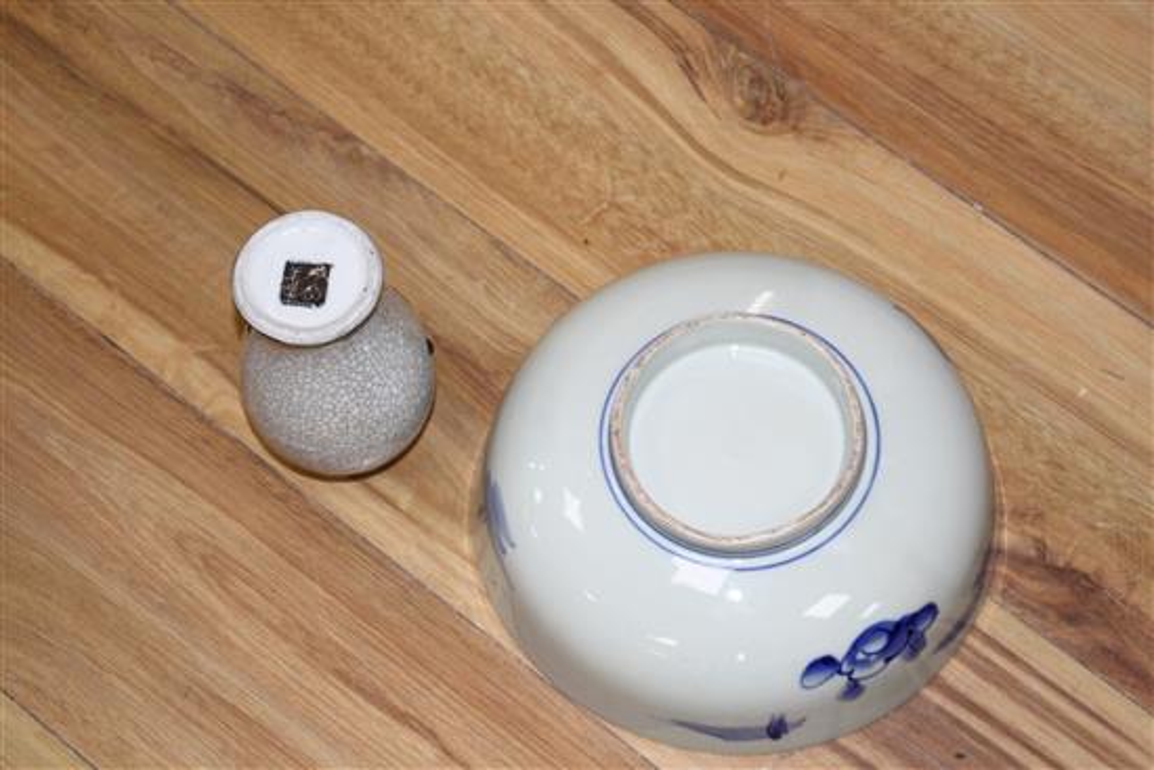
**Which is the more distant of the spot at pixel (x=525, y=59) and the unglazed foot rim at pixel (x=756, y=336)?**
The spot at pixel (x=525, y=59)

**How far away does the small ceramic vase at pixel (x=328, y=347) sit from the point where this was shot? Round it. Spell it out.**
Four feet

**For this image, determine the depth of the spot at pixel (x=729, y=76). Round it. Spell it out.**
Five feet

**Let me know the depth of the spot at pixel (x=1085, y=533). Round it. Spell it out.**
Five feet

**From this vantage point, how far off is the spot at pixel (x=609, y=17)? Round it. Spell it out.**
Five feet

